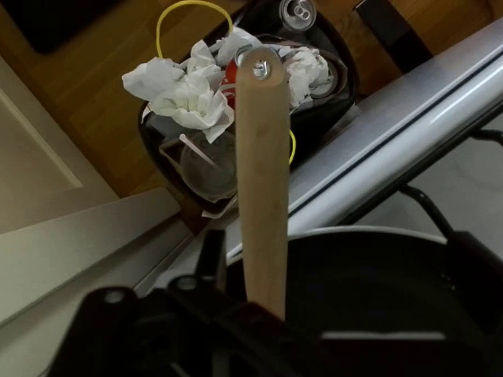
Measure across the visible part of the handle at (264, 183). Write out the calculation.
Actual span ~ 2.2 cm
Opposite edges: (238, 183), (288, 183)
Span in the image = 288 - 238 = 50 px
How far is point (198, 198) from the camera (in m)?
0.574
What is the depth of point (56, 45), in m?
1.150
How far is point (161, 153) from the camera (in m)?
0.535
